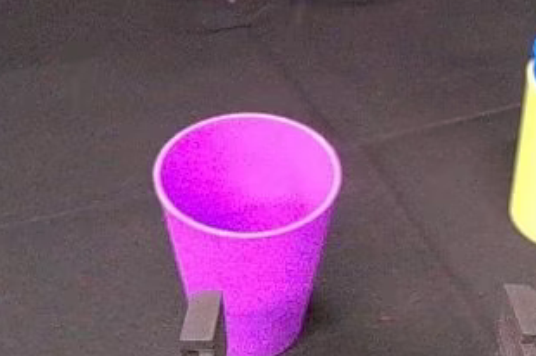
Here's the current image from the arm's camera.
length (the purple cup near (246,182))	92 mm
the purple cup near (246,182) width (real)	56 mm
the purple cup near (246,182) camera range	276 mm
